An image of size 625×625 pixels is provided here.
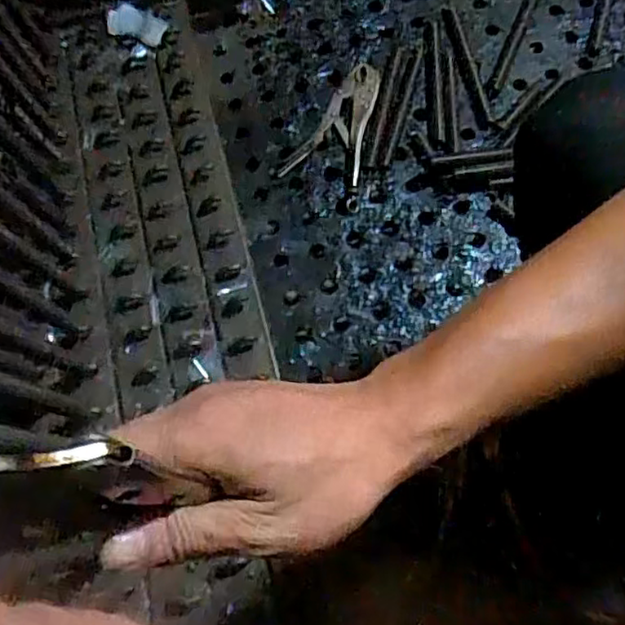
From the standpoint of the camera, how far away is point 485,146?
2.814ft

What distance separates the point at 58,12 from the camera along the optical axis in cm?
82.6

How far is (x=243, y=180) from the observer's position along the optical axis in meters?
0.87

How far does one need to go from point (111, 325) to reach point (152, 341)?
51 mm

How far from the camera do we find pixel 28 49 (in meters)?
0.75

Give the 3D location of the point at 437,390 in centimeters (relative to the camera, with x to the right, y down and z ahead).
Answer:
(5.8, 3.5, 30.3)

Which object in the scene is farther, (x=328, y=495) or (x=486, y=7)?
(x=486, y=7)

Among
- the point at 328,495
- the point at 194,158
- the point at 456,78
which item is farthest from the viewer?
the point at 456,78

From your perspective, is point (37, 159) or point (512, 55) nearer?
point (37, 159)

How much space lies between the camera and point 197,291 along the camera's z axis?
751 mm

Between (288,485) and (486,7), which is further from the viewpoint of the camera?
(486,7)

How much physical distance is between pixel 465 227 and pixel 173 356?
0.41 m

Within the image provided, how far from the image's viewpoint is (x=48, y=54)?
2.670ft

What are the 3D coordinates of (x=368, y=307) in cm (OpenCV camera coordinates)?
(7.1, -0.9, 82.7)

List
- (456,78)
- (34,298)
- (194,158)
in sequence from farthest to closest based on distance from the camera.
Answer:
(456,78) → (194,158) → (34,298)

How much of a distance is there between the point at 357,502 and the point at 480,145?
68.6cm

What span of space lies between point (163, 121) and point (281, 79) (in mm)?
207

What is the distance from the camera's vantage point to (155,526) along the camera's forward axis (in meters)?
0.28

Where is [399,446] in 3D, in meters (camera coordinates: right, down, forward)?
(0.039, 0.058, 0.295)

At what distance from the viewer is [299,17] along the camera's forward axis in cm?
94.8

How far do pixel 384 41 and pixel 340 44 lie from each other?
0.07 meters

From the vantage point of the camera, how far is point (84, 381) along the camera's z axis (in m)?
0.72

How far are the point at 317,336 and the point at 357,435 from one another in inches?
20.45
